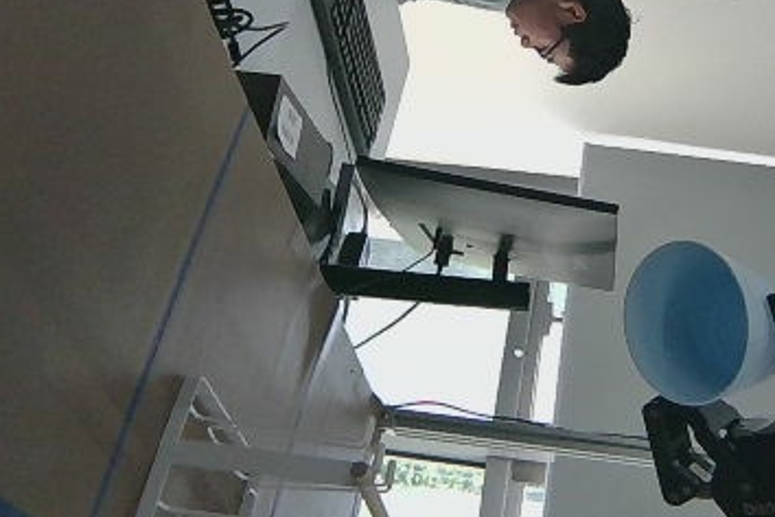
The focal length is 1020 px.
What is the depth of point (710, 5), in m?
2.531
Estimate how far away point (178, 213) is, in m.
0.829
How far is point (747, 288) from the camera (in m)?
0.560
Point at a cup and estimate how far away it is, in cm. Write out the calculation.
Location: (697, 320)
Endpoints: (692, 241), (712, 402)
Apparent size = √((712 − 692)² + (402 − 241)²) = 162 px
Real size ≈ 9.1 cm
Distance = focal length × real size / apparent size = 1020 × 9.1 / 162 = 57.3 cm
